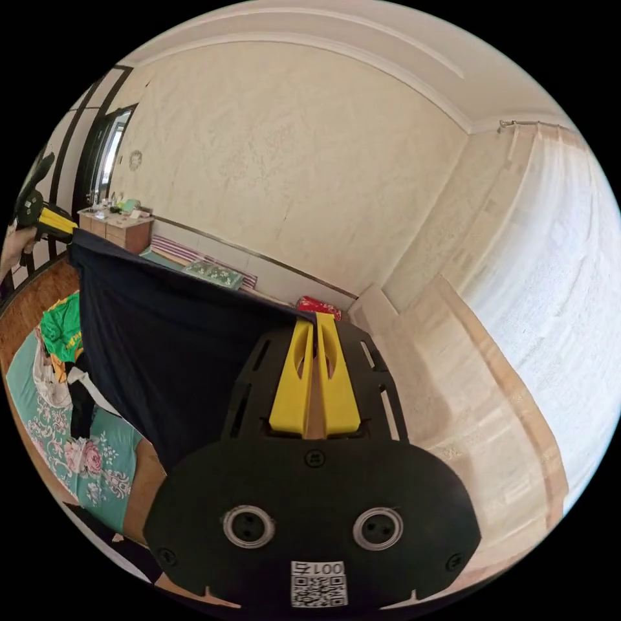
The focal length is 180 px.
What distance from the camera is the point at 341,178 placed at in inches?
49.19

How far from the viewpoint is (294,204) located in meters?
1.379

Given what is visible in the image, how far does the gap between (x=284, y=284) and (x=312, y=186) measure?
95.0 centimetres

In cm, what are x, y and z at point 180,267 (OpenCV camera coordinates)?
(-126.3, -48.2, 143.5)

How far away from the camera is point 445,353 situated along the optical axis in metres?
0.759

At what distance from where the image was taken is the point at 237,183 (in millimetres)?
1236

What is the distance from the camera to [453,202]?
1.117 metres

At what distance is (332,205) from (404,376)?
1424mm

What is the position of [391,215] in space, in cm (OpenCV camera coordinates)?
(71.0, -93.3, 141.7)

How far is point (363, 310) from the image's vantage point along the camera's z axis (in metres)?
1.692

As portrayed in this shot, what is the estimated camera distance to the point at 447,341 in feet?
2.523

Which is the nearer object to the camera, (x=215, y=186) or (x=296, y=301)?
(x=215, y=186)

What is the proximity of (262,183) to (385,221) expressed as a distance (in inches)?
44.48

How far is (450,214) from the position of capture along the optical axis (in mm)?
1136

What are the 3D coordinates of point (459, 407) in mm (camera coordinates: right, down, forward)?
(622, 379, 566)

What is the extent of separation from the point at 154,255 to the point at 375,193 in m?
2.190

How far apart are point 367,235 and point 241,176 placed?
4.064 ft

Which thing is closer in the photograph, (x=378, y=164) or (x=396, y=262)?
(x=378, y=164)

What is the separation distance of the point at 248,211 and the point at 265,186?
260mm

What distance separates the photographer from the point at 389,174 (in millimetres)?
1208
